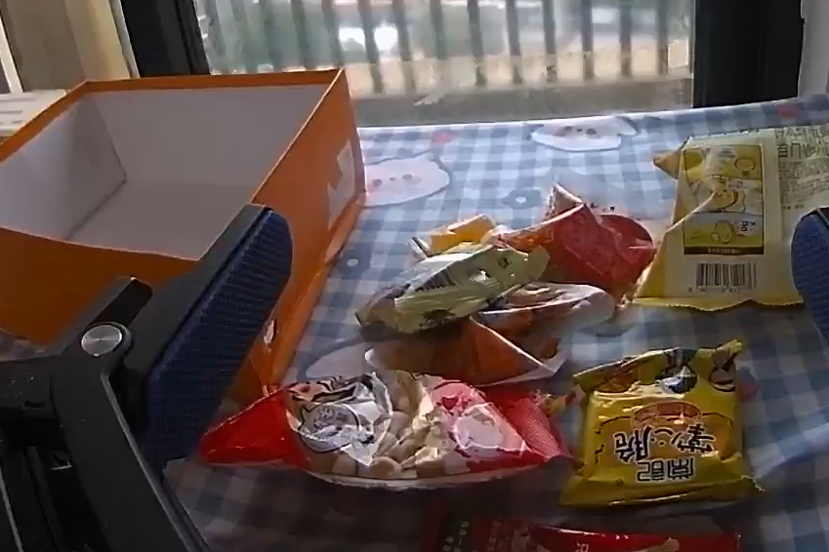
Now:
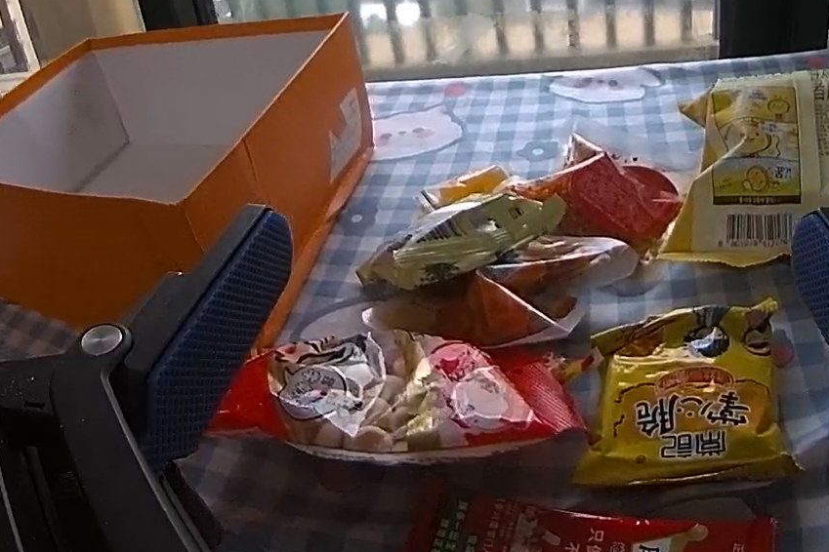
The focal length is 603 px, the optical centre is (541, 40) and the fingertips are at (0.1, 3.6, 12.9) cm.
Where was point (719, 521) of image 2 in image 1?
[689, 535]
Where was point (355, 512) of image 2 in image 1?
[367, 532]
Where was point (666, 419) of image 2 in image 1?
[641, 448]
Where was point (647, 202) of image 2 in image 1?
[624, 250]
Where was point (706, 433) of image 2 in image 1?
[677, 460]
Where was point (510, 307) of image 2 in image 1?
[500, 349]
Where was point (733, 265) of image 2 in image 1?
[703, 309]
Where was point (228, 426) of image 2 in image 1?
[249, 458]
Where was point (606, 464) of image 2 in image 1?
[589, 487]
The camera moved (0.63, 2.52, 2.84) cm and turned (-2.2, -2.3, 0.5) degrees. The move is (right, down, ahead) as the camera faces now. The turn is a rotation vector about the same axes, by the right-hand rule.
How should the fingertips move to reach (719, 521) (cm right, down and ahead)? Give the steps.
Match in image 1: (689, 535)
Lens distortion: too large to triangulate
Depth ≈ 16.6 cm
Right of the camera ≈ 6.7 cm
Down from the camera ≈ 18.2 cm
From the fingertips = (right, down, depth) − fingertips = (6.7, 18.2, 16.6) − (0.1, 3.6, 12.9) = (6.6, 14.6, 3.7) cm
Between the fingers? no
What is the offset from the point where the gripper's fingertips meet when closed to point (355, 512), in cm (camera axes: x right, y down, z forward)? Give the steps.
Match in image 1: (367, 532)
Lens distortion: too large to triangulate
Depth ≈ 18.6 cm
Right of the camera ≈ -7.8 cm
Down from the camera ≈ 19.8 cm
From the fingertips = (right, down, depth) − fingertips = (-7.8, 19.8, 18.6) − (0.1, 3.6, 12.9) = (-7.9, 16.2, 5.7) cm
Between the fingers? no
